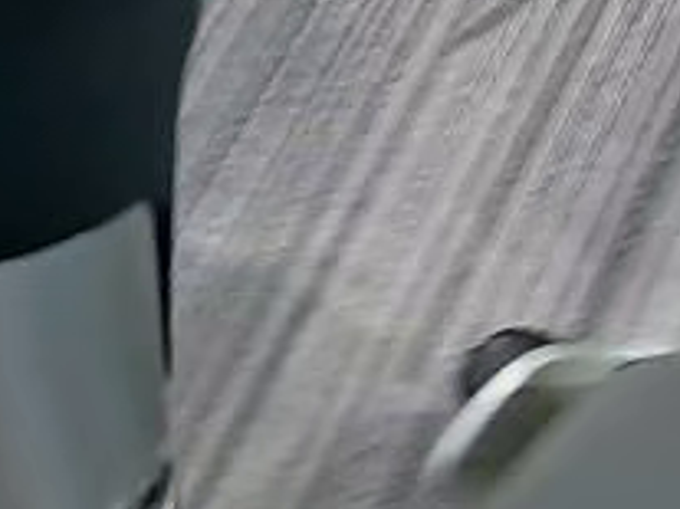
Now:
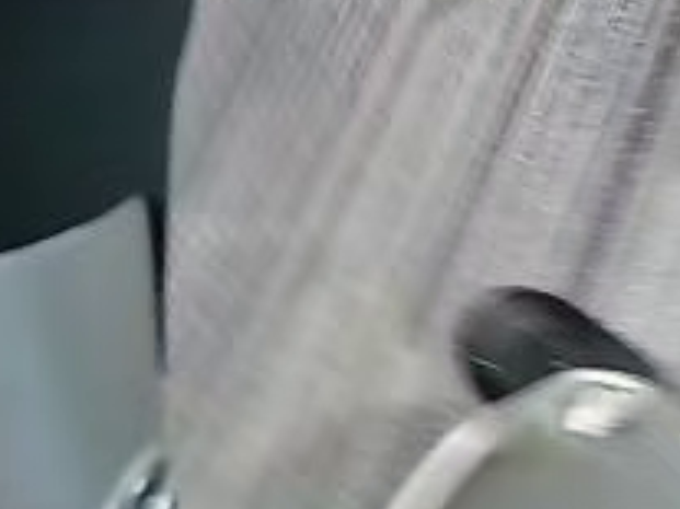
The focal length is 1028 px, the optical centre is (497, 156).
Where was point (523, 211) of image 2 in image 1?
[536, 252]
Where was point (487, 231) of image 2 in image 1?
[498, 270]
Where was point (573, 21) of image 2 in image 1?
[595, 63]
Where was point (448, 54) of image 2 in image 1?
[470, 88]
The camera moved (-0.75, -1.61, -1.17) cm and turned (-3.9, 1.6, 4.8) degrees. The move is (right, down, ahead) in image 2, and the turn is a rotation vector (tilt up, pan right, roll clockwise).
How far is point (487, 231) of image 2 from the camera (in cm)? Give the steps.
In image 1: (498, 270)
Lens distortion: small
Corrected for the turn = (498, 270) rotated by (3.9, -1.6, -4.8) degrees = (476, 200)
Parallax in y = 200 − 231 = -31 px
Pixels from centre = 200 − 156 = 44 px
Depth = (focal length × move down − pixels from centre × move ahead) ÷ parallax = (1028 × (-1.61) − 44 × (-1.17)) ÷ (-31) = (-1655.08 − (-51.48)) ÷ (-31) = -1603.6 ÷ (-31) = 51.7 cm
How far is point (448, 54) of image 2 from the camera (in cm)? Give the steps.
In image 1: (470, 88)
Lens distortion: small
Corrected for the turn = (470, 88) rotated by (3.9, -1.6, -4.8) degrees = (432, 21)
Parallax in y = 21 − 54 = -33 px
Pixels from centre = 21 − 156 = -135 px
Depth = (focal length × move down − pixels from centre × move ahead) ÷ parallax = (1028 × (-1.61) − (-135) × (-1.17)) ÷ (-33) = (-1655.08 − 157.95) ÷ (-33) = -1813.03 ÷ (-33) = 54.9 cm
